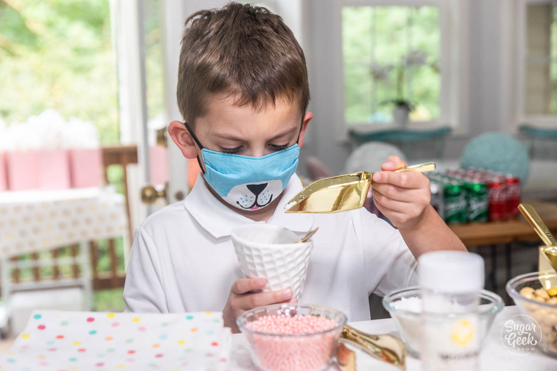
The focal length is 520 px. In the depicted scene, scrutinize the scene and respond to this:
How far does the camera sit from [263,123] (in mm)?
744

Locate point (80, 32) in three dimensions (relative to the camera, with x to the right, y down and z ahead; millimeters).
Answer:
(-2245, -1730, 5926)

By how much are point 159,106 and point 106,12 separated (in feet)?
17.1

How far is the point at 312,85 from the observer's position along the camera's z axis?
4133mm

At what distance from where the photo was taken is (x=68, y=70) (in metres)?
5.96

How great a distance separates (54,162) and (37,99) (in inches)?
129

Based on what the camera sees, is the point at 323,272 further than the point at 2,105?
No

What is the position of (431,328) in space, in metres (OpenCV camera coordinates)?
(0.13, 0.12, 0.45)

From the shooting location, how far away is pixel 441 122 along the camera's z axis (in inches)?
177

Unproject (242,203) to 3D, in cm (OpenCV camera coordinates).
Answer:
(-6, 3, 82)

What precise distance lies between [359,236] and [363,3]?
12.0ft

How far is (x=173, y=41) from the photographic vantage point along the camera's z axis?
3.98 feet

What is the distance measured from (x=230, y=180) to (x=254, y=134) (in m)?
0.08

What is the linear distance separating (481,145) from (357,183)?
188 centimetres

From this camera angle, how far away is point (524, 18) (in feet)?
13.4

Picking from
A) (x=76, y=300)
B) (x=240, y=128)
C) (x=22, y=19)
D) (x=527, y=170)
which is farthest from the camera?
(x=22, y=19)

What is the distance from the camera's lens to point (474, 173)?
212 centimetres

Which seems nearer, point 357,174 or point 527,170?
point 357,174

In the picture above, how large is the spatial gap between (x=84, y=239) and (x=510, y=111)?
11.0 ft

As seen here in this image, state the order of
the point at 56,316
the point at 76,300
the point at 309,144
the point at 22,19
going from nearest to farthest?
1. the point at 56,316
2. the point at 76,300
3. the point at 309,144
4. the point at 22,19

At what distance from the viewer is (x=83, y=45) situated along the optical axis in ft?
19.5

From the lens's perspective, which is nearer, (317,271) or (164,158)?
(317,271)

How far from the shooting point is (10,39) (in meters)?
5.80
